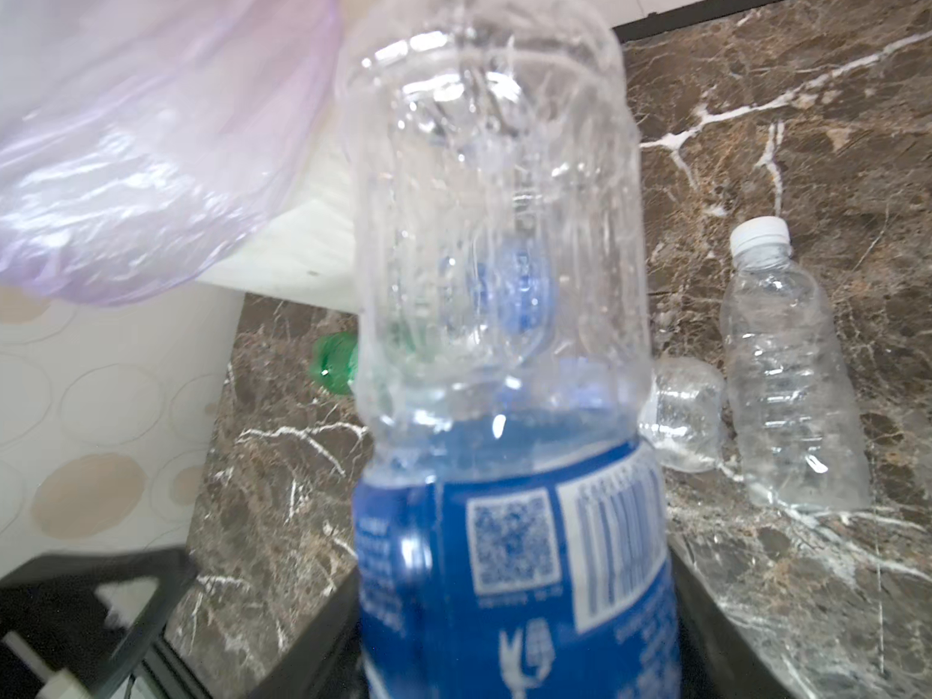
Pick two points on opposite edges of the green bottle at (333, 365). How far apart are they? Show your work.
True size ≈ 5.5 cm
Opposite edges: (328, 390), (341, 332)
Size in pixels = √((341 - 328)² + (390 - 332)²) = 59 px
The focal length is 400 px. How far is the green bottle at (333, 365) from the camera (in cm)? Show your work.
Depth = focal length · true size / size in pixels = 400 · 5.5 / 59 = 37.3 cm
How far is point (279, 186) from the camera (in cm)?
18.8
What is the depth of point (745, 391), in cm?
22.3
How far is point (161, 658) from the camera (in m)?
0.55
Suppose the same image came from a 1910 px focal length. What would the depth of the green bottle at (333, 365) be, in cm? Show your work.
Depth = focal length · true size / size in pixels = 1910 · 5.5 / 59 = 178.1 cm
